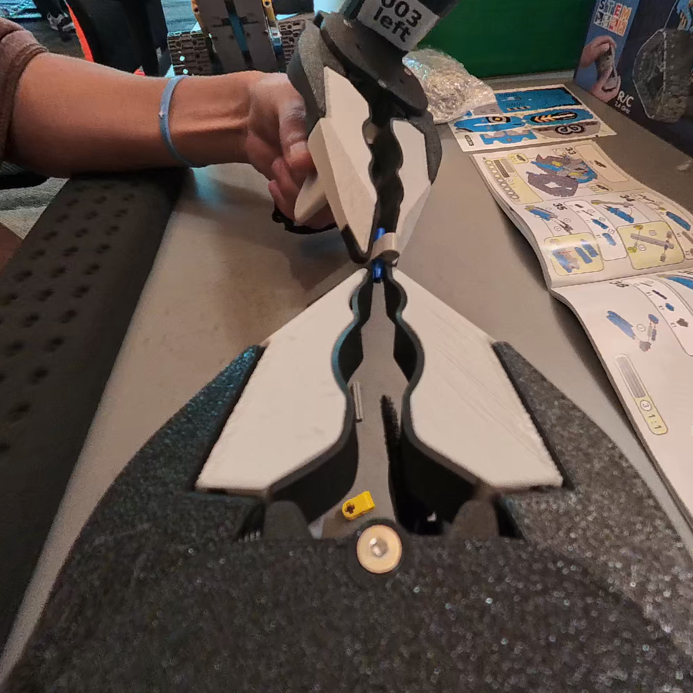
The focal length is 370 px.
[request] does the green bin at pixel (516, 4) sit closer to the lens than the open instruction booklet at pixel (660, 347) does
[reply] no
[request] Report the depth value at pixel (385, 169).
[reply] 185 millimetres
[request] What's the distance from my viewpoint to pixel (482, 46)?
[reply] 410 millimetres
